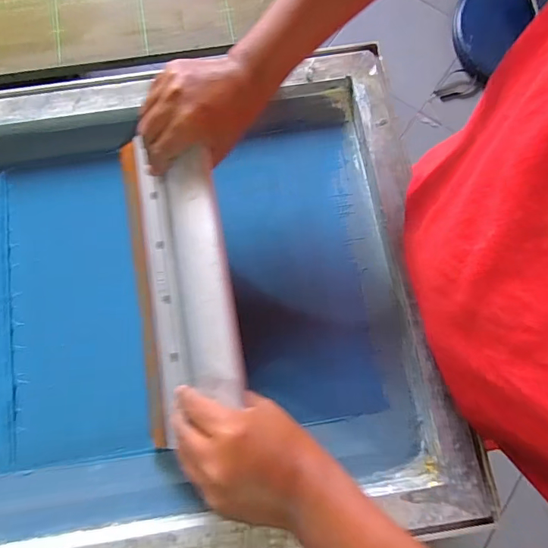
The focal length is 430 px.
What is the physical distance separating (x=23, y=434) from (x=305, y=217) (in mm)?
347

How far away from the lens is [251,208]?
0.44 metres

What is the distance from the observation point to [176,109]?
1.061 ft

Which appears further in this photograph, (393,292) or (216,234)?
(393,292)

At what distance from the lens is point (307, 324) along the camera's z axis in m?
0.44

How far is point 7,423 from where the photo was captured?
1.310 ft

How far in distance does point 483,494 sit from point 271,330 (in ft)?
0.74

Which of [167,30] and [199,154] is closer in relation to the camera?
[199,154]

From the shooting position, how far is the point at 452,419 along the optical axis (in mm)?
426

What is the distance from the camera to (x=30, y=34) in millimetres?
441

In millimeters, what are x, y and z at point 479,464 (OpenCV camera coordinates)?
(178, 164, 429)

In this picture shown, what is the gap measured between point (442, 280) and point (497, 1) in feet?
5.14

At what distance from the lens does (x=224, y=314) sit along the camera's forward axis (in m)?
0.34

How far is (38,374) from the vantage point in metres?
0.41

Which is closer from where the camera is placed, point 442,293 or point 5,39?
point 442,293

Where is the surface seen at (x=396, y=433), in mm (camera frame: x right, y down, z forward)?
(112, 146, 444)

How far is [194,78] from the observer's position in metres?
0.33

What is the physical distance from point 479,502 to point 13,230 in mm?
505

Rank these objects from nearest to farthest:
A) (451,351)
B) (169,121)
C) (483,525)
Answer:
(169,121) → (451,351) → (483,525)

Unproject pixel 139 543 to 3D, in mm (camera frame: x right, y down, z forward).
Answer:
(-118, 226, 385)

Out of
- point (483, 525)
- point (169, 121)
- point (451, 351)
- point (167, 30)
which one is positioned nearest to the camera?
point (169, 121)

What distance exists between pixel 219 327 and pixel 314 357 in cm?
13.7

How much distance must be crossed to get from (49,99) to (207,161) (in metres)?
0.21
